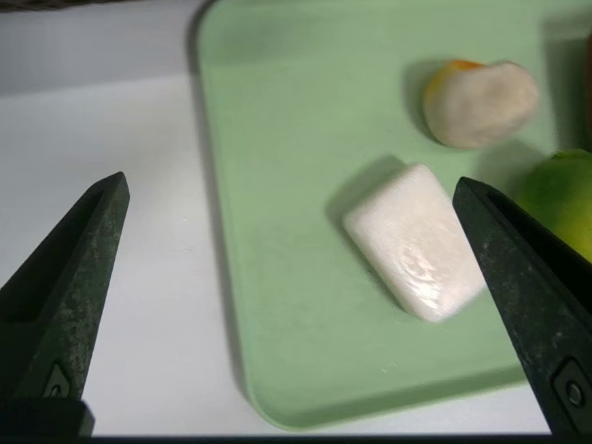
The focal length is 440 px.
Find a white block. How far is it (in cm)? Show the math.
Pixel: (402, 227)
Opposite edges: (380, 189), (465, 305)
Apparent size = sqrt((465 - 380)^2 + (305 - 189)^2) = 144 px
Physical size ≈ 8.7 cm
Distance = focal length * physical size / apparent size = 440 * 8.7 / 144 = 26.6 cm
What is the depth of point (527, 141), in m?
0.29
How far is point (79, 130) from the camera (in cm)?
26.3
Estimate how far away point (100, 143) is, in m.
0.26
